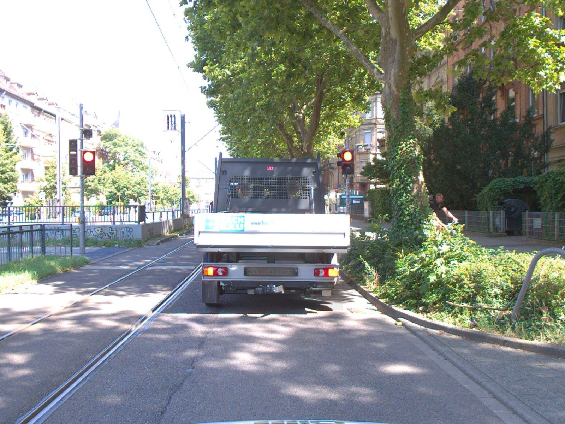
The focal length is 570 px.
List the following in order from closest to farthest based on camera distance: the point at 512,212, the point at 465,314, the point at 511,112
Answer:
the point at 465,314 → the point at 512,212 → the point at 511,112

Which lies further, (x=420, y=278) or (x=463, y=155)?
(x=463, y=155)

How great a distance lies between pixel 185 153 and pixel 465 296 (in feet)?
102

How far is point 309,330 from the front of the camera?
23.4 feet

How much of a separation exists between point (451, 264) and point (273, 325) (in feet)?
8.54

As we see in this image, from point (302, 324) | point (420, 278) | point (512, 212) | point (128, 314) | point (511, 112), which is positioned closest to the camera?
point (302, 324)

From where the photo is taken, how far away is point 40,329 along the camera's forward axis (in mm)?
7046

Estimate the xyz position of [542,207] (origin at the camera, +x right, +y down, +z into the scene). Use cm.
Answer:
(885, -14, 1960)

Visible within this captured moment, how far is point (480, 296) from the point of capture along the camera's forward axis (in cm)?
727

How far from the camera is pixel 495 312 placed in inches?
277

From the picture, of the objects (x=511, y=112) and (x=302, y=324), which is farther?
(x=511, y=112)

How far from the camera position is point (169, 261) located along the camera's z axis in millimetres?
15424

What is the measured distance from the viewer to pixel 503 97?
35.3m

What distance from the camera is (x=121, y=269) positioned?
13862 millimetres

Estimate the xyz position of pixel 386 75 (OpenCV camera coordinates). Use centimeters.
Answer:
(236, -296, 1304)

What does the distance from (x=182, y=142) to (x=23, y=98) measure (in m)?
49.7

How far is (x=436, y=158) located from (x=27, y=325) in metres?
23.7

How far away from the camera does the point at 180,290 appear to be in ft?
33.8

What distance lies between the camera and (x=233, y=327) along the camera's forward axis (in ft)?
24.3

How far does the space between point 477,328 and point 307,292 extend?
284 centimetres

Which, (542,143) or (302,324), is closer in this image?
(302,324)

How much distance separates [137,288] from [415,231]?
17.9ft

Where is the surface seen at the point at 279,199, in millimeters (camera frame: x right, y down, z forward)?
(-56, -202, 10032)
